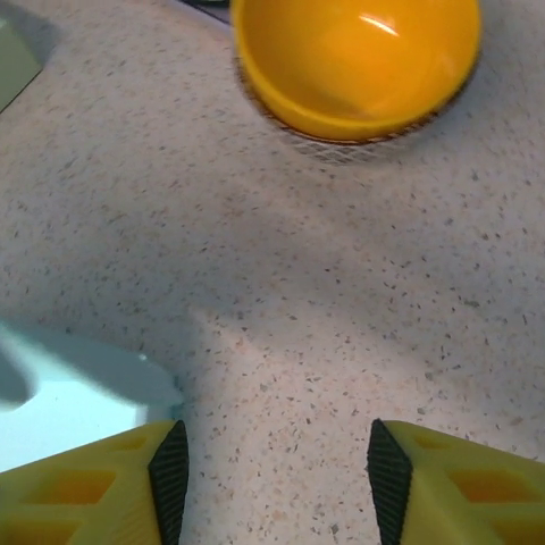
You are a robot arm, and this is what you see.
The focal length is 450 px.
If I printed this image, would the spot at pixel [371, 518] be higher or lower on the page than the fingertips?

lower

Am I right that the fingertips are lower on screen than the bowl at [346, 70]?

yes

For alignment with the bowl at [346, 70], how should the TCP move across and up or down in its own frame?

right 3.6 cm and up 6.7 cm

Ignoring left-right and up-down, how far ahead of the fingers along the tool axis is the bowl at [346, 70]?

18.3 cm

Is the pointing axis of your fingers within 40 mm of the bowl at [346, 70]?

no

